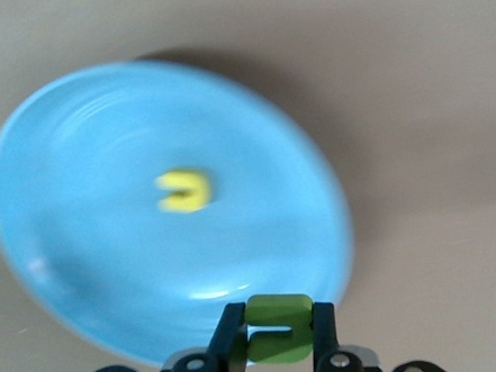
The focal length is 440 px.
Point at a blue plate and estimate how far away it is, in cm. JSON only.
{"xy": [79, 226], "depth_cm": 25.9}
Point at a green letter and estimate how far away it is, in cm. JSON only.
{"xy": [281, 311], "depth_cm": 14.8}
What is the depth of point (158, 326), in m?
0.285
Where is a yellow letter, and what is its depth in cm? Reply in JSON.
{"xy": [183, 191], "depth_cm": 24.3}
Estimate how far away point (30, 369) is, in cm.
33.2
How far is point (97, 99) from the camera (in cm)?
22.1
